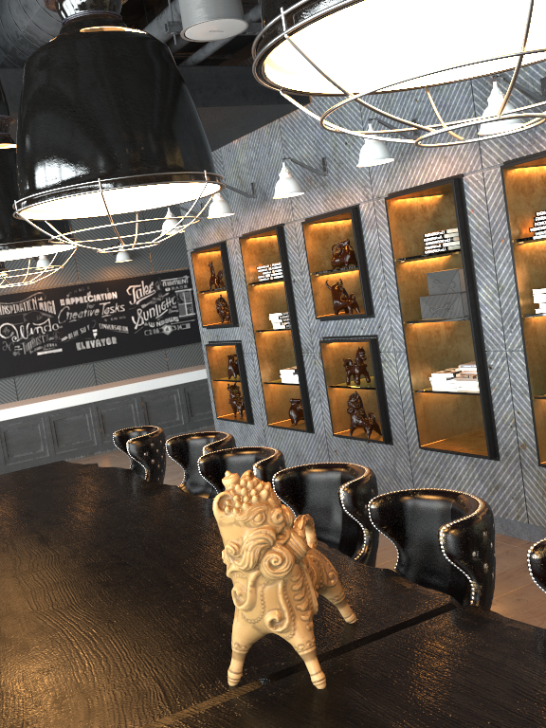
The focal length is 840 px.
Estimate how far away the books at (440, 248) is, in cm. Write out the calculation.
Edges: (424, 249), (460, 245)
Real size ≈ 24.5 cm
Size in pixels = sqrt((460 - 424)^2 + (249 - 245)^2) = 36 px
Distance = focal length * real size / size in pixels = 840 * 24.5 / 36 = 571.7 cm
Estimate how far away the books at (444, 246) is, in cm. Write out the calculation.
Edges: (424, 248), (460, 244)
Real size ≈ 24.4 cm
Size in pixels = sqrt((460 - 424)^2 + (248 - 244)^2) = 36 px
Distance = focal length * real size / size in pixels = 840 * 24.4 / 36 = 569.3 cm
